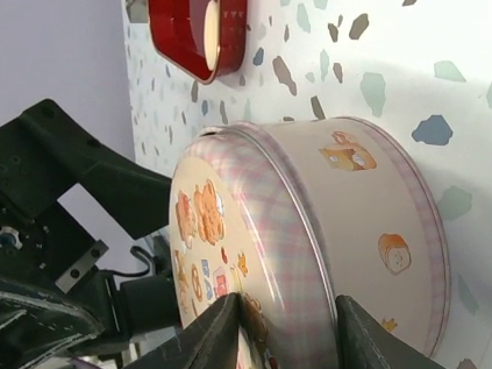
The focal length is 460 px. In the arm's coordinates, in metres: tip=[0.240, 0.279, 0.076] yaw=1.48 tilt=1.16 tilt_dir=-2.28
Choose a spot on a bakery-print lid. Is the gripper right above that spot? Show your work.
Bakery-print lid: pixel (240, 238)
Going straight down, the gripper lands at: (287, 306)
Error right in the image ≈ -0.007 m
Error up in the image ≈ 0.023 m
Image right, in the arm's axes = (cos(yaw), sin(yaw)) = (cos(1.48), sin(1.48)) = (0.091, 0.996)
Image up, in the arm's axes = (-sin(yaw), cos(yaw)) = (-0.996, 0.091)
Move = error right × image right + error up × image up = -0.007 × (0.091, 0.996) + 0.023 × (-0.996, 0.091) = (-0.024, -0.005) m
Target = tip + move = (0.240, 0.279) + (-0.024, -0.005) = (0.216, 0.274) m
Length of the move = √((-0.024)² + (-0.005)²) = 0.025 m
Lined up (within 0.02 m)? 0.025 ≥ 0.02, so no
